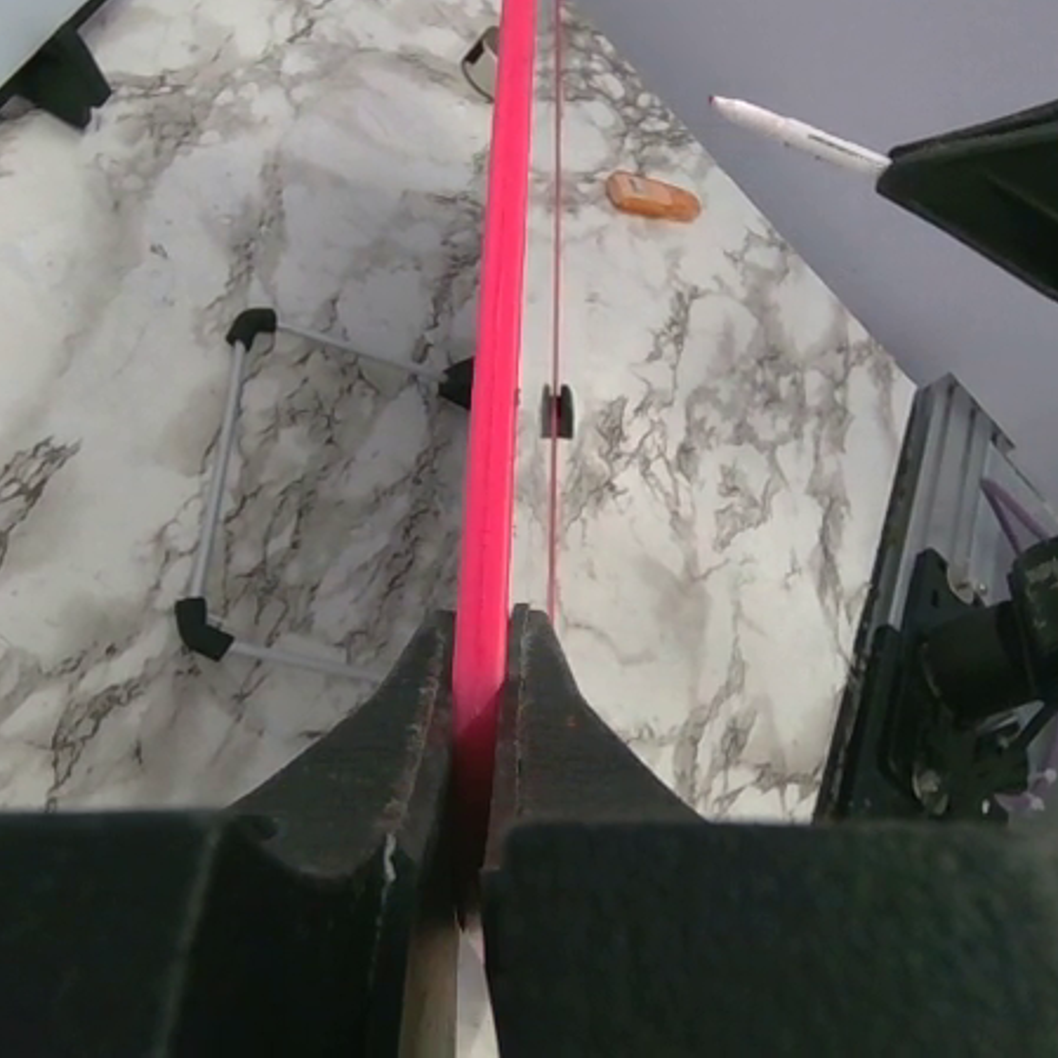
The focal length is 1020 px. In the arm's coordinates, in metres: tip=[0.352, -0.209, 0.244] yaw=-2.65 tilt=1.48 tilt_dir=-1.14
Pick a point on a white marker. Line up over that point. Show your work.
White marker: pixel (837, 156)
Spot straight below the gripper: (75, 914)
Error right in the image ~ 0.167 m
Error up in the image ~ 0.259 m
Image right, in the arm's axes = (cos(yaw), sin(yaw)) = (cos(-2.65), sin(-2.65)) = (-0.882, -0.472)
Image up, in the arm's axes = (-sin(yaw), cos(yaw)) = (0.472, -0.882)
Move = error right * image right + error up * image up = 0.167 * (-0.882, -0.472) + 0.259 * (0.472, -0.882) = (-0.025, -0.307) m
New position = tip + move = (0.352, -0.209) + (-0.025, -0.307) = (0.327, -0.516) m
Distance to move = sqrt((-0.025)**2 + (-0.307)**2) = 0.308 m
Lined up before the move (within 0.02 m)? 0.308 >= 0.02, so no
